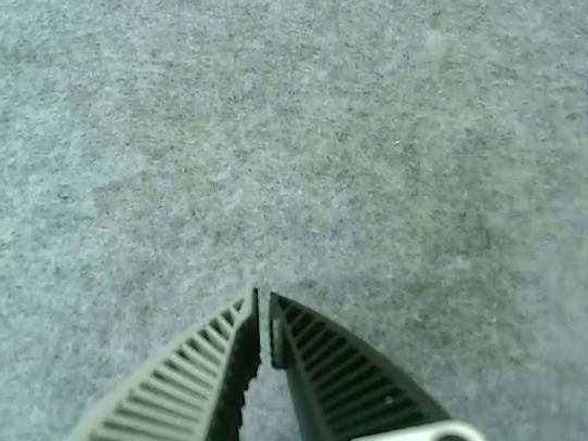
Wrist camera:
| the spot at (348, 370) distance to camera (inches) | 3.8 |
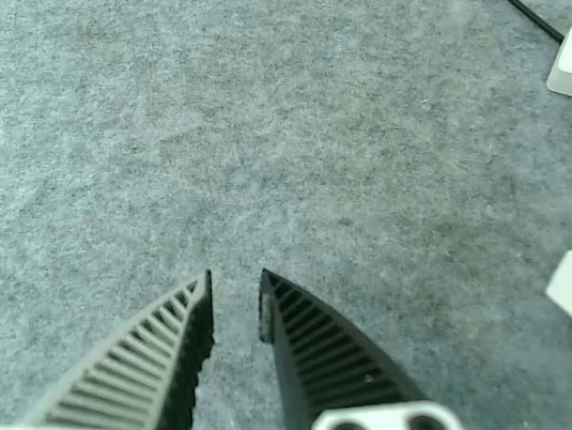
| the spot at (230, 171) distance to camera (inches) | 8.3 |
